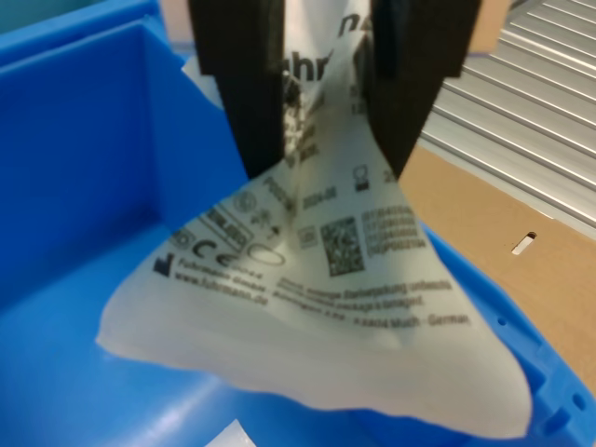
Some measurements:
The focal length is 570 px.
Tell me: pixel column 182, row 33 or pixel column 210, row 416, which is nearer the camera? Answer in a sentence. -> That's pixel column 182, row 33.
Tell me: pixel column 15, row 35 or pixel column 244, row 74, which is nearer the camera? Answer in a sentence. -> That's pixel column 244, row 74.
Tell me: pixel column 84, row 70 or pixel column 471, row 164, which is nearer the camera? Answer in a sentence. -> That's pixel column 84, row 70.
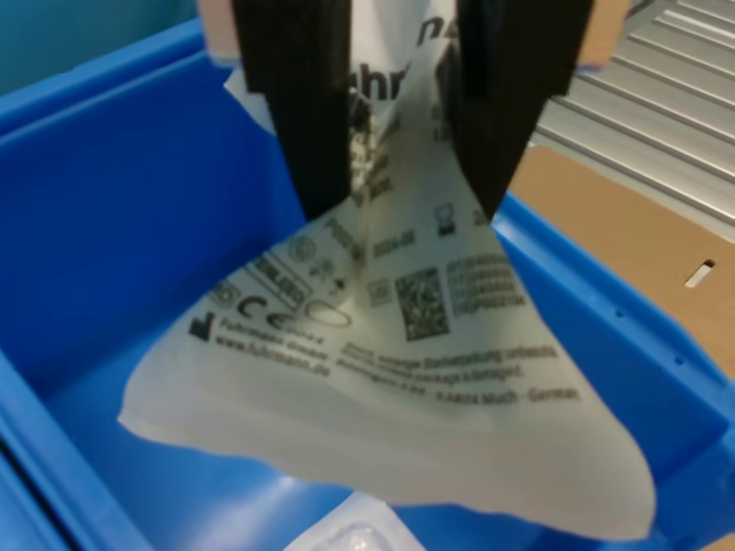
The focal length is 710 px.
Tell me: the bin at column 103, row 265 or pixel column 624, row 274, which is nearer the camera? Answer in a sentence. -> That's the bin at column 103, row 265.
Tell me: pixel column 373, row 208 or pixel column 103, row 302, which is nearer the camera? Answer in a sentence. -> That's pixel column 373, row 208.
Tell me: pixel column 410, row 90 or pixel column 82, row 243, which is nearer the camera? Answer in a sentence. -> That's pixel column 410, row 90.
